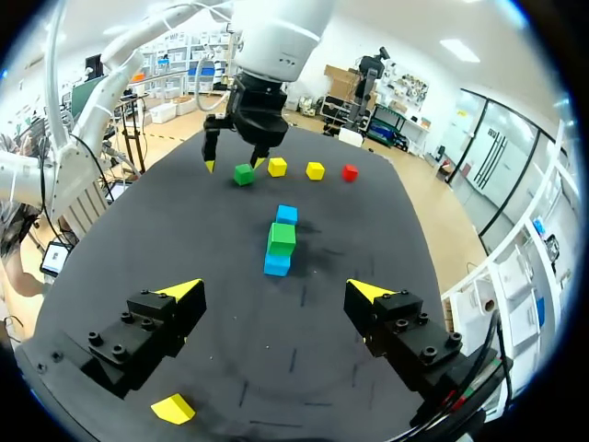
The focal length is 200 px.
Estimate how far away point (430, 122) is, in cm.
300.9
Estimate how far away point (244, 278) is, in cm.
24.7
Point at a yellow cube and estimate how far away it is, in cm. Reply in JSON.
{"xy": [316, 170], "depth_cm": 43.3}
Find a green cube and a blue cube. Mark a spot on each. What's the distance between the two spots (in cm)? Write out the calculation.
Green cube: at (282, 237), depth ≈ 23.5 cm
Blue cube: at (277, 266), depth ≈ 24.4 cm
Gap in the image plane ≈ 4.0 cm
Depth gap = 24.4 − 23.5 = 0.9 cm
Total distance = √(gap in the image plane² + depth gap²) = √(4.0² + 0.9²) = 4.1 cm
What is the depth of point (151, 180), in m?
0.344
